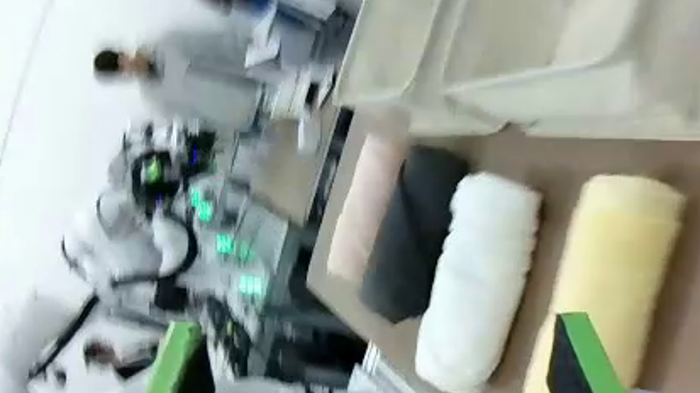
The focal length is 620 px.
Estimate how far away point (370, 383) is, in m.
1.132
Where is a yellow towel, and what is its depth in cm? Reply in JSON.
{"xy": [624, 222], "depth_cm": 41.3}
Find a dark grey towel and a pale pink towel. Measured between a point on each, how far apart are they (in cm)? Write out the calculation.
Dark grey towel: pixel (407, 251), depth ≈ 71.6 cm
Pale pink towel: pixel (380, 158), depth ≈ 89.8 cm
Gap in the image plane ≈ 11.8 cm
Depth gap = 89.8 − 71.6 = 18.2 cm
Straight-line distance = √(gap in the image plane² + depth gap²) = √(11.8² + 18.2²) = 21.7 cm
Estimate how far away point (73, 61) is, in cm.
471.4
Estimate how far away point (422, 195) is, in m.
0.726
